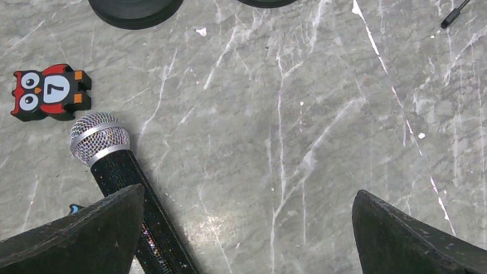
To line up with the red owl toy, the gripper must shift left.
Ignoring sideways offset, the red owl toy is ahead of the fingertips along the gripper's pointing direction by 18 cm.
